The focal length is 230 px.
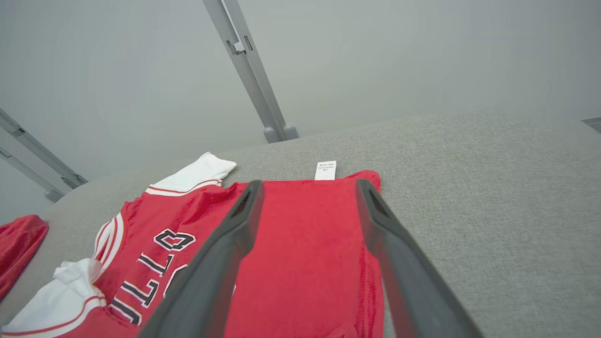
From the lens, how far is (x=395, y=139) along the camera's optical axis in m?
0.345

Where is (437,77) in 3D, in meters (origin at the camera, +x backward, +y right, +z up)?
(-0.578, 0.339, 0.226)

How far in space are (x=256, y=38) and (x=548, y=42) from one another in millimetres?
669

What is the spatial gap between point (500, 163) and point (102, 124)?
1118 millimetres

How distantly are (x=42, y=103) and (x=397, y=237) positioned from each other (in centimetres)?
122.9

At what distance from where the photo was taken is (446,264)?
0.200 m

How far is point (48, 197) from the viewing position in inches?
37.65

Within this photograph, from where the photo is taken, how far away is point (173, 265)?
0.878 ft

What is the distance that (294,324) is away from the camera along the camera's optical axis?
0.198 metres

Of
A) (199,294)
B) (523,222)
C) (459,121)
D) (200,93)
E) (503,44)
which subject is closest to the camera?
(199,294)

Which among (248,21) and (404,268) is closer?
(404,268)

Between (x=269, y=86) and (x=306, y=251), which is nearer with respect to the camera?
(x=306, y=251)

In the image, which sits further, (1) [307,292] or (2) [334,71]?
(2) [334,71]

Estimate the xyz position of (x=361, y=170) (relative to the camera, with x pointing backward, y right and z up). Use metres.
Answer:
(-0.312, 0.080, -0.004)

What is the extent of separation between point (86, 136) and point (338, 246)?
43.58 inches

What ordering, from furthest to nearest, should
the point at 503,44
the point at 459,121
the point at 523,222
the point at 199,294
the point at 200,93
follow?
the point at 200,93 > the point at 503,44 > the point at 459,121 > the point at 523,222 > the point at 199,294

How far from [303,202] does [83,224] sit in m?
0.433

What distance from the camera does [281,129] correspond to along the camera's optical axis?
75.0 cm

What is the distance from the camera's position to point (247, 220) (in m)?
0.089

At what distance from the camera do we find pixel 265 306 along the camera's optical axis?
0.216m

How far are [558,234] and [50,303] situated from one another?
22.79 inches

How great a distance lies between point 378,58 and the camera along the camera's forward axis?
56.6 centimetres

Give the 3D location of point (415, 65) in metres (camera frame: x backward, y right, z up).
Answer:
(-0.566, 0.277, 0.250)
